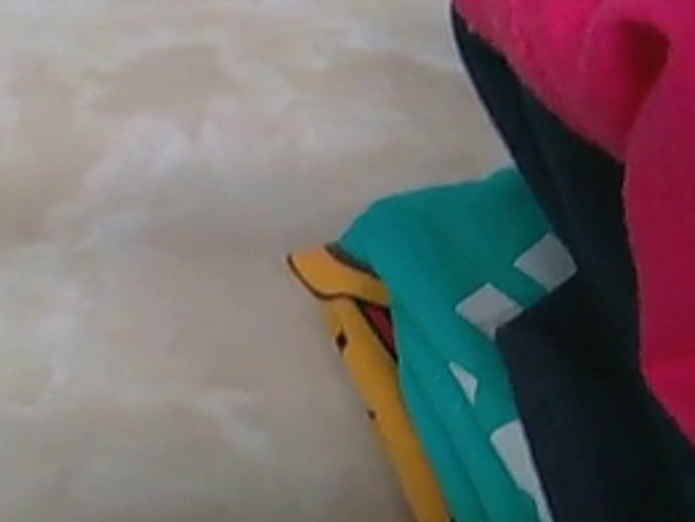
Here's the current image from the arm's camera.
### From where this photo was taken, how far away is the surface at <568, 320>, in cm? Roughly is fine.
15 cm

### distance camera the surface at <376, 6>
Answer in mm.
292 mm

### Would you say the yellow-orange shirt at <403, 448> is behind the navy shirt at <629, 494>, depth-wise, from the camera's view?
Yes

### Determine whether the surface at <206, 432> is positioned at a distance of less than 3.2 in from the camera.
No

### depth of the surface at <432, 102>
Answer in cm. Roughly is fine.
27 cm

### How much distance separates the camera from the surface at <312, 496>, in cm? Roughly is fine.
20 cm

